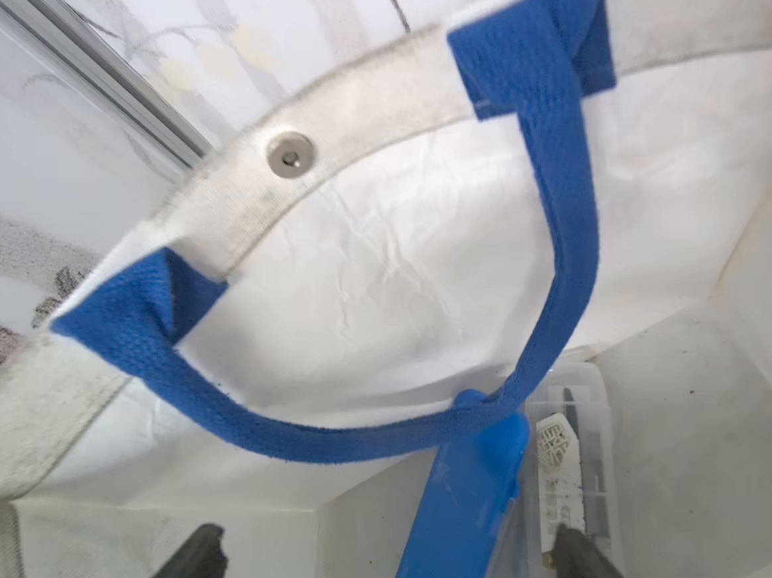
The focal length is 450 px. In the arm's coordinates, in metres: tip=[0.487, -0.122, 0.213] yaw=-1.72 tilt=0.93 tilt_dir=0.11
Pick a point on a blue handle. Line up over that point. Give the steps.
Blue handle: pixel (560, 232)
Going straight down, the gripper lands at: (489, 524)
Offset right in the image ~ 0.048 m
Offset up in the image ~ 0.087 m
Image right, in the arm's axes = (cos(yaw), sin(yaw)) = (cos(-1.72), sin(-1.72)) = (-0.149, -0.989)
Image up, in the arm's axes = (-sin(yaw), cos(yaw)) = (0.989, -0.149)
Move = offset right * image right + offset up * image up = 0.048 * (-0.149, -0.989) + 0.087 * (0.989, -0.149) = (0.079, -0.060) m
New position = tip + move = (0.487, -0.122) + (0.079, -0.060) = (0.566, -0.182) m
Length of the move = sqrt(0.079**2 + (-0.060)**2) = 0.099 m
Lined up to begin with (within 0.02 m)? 0.099 >= 0.02, so no
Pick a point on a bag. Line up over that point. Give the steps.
Bag: pixel (430, 259)
Going straight down, the gripper lands at: (489, 524)
Offset right in the image ~ -0.004 m
Offset up in the image ~ 0.099 m
Image right, in the arm's axes = (cos(yaw), sin(yaw)) = (cos(-1.72), sin(-1.72)) = (-0.149, -0.989)
Image up, in the arm's axes = (-sin(yaw), cos(yaw)) = (0.989, -0.149)
Move = offset right * image right + offset up * image up = -0.004 * (-0.149, -0.989) + 0.099 * (0.989, -0.149) = (0.099, -0.011) m
New position = tip + move = (0.487, -0.122) + (0.099, -0.011) = (0.586, -0.133) m
Length of the move = sqrt(0.099**2 + (-0.011)**2) = 0.100 m
Lined up to begin with (within 0.02 m)? 0.100 >= 0.02, so no
